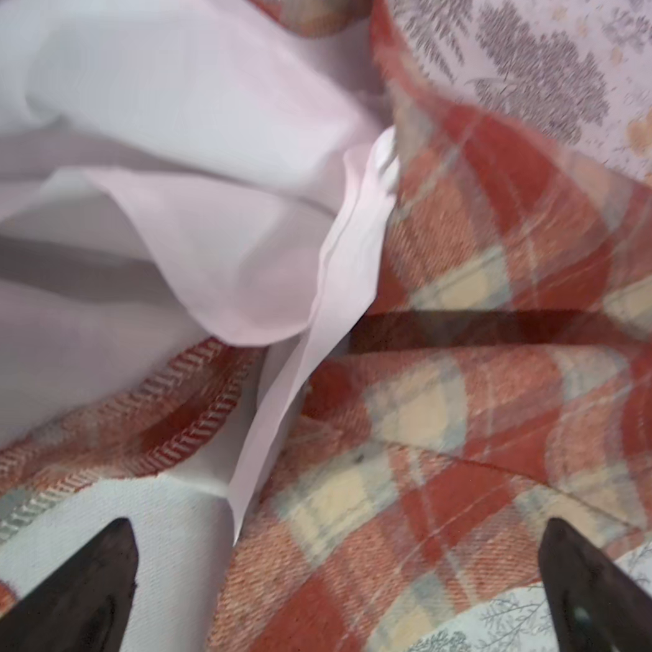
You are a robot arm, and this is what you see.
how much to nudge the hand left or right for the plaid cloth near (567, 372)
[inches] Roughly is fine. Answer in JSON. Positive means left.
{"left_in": -4}
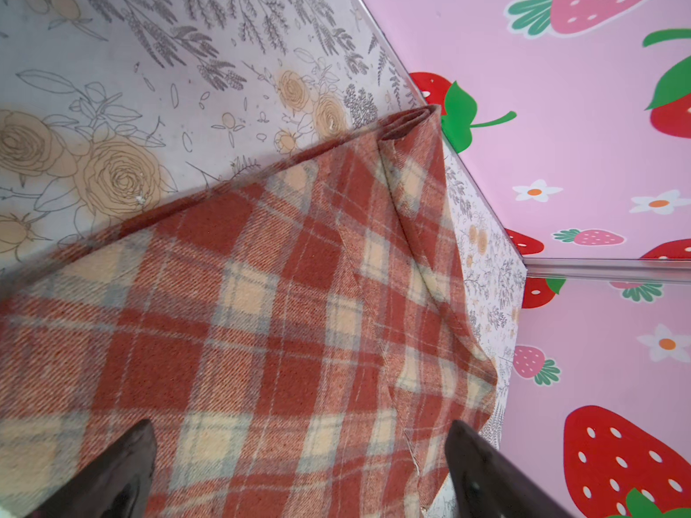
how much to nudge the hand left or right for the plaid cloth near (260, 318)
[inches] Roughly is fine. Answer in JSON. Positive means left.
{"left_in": 1}
